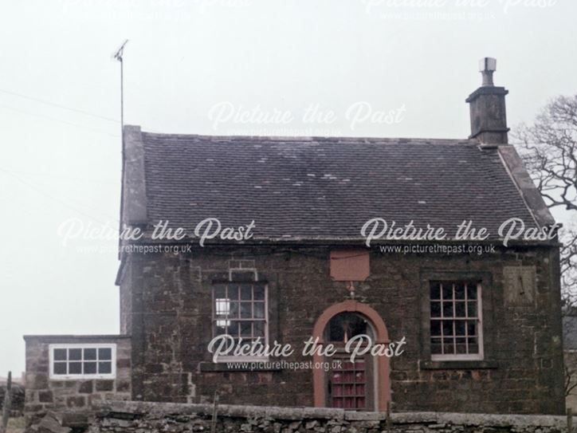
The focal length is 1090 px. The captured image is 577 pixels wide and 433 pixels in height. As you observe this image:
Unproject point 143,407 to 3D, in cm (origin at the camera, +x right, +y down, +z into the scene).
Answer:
(-258, 341, 1951)

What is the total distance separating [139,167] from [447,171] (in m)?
7.69

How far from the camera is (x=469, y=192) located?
26580 millimetres

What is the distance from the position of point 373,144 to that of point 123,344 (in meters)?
9.12

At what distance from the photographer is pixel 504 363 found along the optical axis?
24.2 meters

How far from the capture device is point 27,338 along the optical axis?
22.3 m

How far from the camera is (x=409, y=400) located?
23.7 metres

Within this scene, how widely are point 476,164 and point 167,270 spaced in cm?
896

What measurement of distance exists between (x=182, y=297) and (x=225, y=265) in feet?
3.83

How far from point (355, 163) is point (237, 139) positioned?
305 centimetres

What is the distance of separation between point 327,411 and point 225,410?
1.79 meters

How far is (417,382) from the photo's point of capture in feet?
78.3

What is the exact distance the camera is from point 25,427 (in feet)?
66.2

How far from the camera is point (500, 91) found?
1129 inches

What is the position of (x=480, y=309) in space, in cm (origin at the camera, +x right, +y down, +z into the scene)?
(432, 209, 2444)

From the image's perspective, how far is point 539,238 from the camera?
24661 millimetres

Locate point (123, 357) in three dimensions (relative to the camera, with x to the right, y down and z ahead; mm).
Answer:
(-3426, 2937, 22798)

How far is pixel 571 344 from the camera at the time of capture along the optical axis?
52.3 metres
